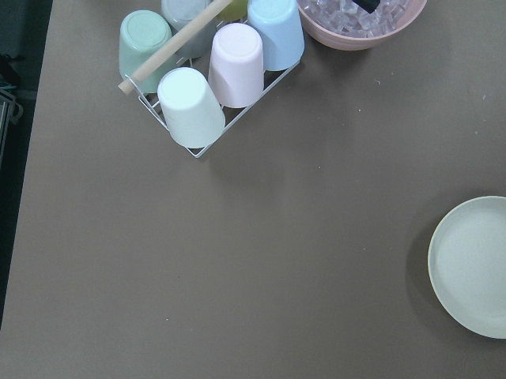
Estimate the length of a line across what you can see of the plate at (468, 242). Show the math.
Actual size ≈ 18.0 cm
Opposite edges: (466, 201), (466, 327)
Size in the image = 327 − 201 = 126 px
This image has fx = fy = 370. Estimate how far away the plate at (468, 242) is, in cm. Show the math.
Depth = focal length × actual size / size in the image = 370 × 18.0 / 126 = 52.9 cm
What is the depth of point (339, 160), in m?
0.563
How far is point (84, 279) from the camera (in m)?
0.543
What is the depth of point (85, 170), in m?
0.563
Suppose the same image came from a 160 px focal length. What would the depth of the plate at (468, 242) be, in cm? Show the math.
Depth = focal length × actual size / size in the image = 160 × 18.0 / 126 = 22.9 cm
